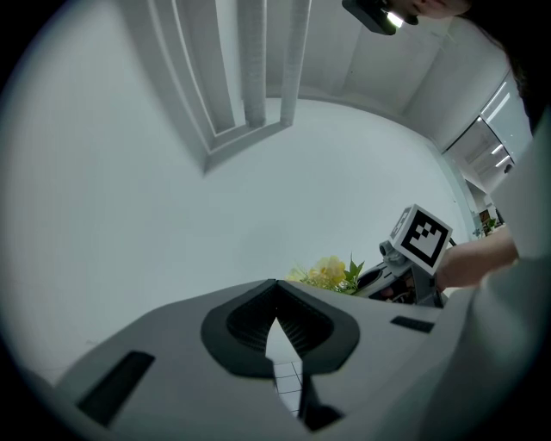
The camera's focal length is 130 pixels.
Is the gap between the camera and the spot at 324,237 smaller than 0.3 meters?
no
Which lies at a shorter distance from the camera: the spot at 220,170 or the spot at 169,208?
the spot at 169,208
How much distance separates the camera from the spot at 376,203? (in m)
0.608 meters
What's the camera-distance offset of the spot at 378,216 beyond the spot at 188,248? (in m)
0.078 meters
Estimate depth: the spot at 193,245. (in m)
0.510 meters
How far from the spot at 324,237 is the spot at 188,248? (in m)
0.595 meters
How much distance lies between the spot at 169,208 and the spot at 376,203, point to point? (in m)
0.969 meters
